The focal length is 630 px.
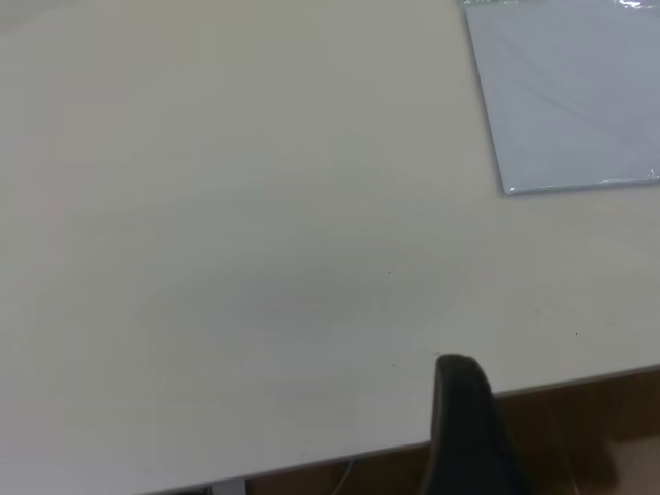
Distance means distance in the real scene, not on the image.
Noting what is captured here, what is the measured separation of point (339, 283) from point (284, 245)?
2.26 inches

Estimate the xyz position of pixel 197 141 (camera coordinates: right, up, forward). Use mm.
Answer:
(-126, 102, 571)

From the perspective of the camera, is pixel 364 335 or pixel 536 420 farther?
pixel 536 420

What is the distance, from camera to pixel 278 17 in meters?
0.632

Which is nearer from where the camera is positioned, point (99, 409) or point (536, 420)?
point (99, 409)

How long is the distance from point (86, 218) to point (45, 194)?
1.82 inches

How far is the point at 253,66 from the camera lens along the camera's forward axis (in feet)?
1.990

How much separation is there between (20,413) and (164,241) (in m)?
0.166

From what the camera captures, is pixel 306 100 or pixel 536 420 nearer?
pixel 306 100

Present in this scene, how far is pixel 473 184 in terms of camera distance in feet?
1.766

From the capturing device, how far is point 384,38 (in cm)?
61.3

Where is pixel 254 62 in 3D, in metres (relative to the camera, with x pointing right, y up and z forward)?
(-0.079, 0.185, 0.608)

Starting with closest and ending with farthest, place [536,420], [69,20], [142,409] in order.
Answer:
[142,409]
[69,20]
[536,420]

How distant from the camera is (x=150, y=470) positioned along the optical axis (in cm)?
44.9

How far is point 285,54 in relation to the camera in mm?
611

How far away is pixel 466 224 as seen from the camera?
522 mm

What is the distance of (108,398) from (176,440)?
63 millimetres

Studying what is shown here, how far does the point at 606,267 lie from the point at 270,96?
0.328 metres

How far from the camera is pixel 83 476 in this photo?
17.68 inches

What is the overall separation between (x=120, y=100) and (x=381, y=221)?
0.275 m

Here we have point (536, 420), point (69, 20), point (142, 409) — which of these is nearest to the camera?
point (142, 409)

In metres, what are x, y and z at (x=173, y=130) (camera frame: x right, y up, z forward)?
(-0.149, 0.114, 0.578)

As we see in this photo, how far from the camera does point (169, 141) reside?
573 mm
